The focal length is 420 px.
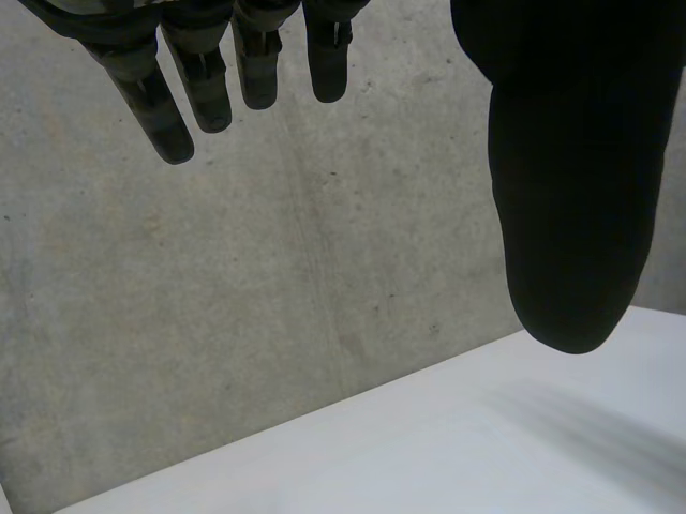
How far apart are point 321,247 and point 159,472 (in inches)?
18.85

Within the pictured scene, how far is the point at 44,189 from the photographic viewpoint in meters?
0.641

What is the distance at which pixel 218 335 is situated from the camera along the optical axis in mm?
737

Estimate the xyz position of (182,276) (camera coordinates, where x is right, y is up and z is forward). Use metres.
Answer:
(-0.273, -0.028, 0.712)

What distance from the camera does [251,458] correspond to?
2.262 ft

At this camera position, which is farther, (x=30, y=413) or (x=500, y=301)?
(x=500, y=301)

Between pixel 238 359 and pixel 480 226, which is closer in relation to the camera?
pixel 238 359

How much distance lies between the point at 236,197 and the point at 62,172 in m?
0.264

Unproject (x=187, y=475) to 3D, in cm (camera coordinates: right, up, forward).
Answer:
(-25.8, -35.5, 68.6)

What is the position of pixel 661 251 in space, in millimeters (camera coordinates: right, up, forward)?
(815, 24, 1069)

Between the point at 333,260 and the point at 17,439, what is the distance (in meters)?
0.584

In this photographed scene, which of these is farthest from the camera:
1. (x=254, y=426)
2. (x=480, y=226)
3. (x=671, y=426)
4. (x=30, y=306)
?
(x=480, y=226)

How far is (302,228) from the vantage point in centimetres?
77.1

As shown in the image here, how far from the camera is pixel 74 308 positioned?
26.20 inches

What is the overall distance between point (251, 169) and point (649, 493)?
70.1 cm

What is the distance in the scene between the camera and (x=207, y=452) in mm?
741

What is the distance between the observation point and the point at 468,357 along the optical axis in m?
0.867

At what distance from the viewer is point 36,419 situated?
66.1cm

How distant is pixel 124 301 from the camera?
0.688 metres

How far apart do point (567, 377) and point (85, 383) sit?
2.622ft

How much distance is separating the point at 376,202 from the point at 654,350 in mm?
550

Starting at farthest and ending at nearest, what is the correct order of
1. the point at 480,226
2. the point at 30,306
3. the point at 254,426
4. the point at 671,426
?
the point at 480,226 → the point at 254,426 → the point at 30,306 → the point at 671,426

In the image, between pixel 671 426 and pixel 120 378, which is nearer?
pixel 671 426
